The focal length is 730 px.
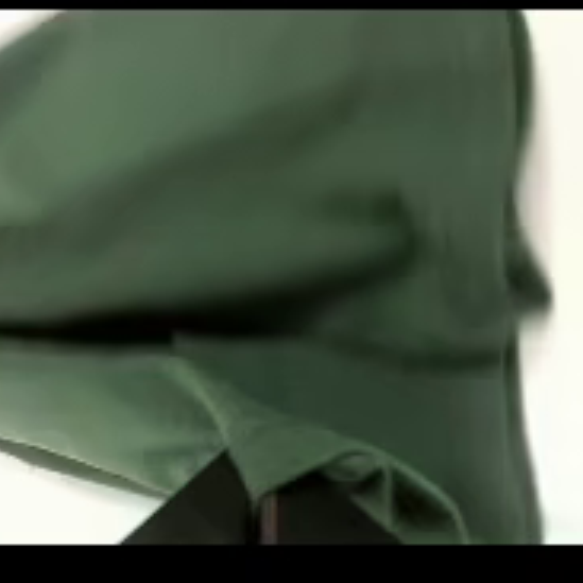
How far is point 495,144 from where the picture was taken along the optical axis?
0.208m

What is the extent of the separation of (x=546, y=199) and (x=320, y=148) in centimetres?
7.3

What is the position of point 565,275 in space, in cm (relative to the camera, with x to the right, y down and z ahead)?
(7.4, -0.4, 20.3)

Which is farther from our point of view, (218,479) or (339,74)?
(339,74)

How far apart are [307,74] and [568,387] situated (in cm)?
12.3

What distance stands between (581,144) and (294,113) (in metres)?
0.089

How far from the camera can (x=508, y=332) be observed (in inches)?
8.59

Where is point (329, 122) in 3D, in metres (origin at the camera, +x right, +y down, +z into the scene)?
(0.012, -0.054, 0.235)

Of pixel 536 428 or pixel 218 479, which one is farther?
pixel 536 428

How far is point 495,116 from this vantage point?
20.7 cm

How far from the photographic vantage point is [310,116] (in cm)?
23.8

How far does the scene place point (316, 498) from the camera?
15.0 cm

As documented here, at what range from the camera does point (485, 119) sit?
20.9 centimetres

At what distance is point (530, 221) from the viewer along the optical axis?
20.6cm

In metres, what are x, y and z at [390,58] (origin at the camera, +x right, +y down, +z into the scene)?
(0.029, -0.069, 0.220)

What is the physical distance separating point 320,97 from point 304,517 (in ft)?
0.461

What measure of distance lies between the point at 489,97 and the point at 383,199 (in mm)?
43

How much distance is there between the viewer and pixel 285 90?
24.0cm

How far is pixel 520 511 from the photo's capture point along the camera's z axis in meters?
0.227

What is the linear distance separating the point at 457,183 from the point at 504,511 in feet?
0.336
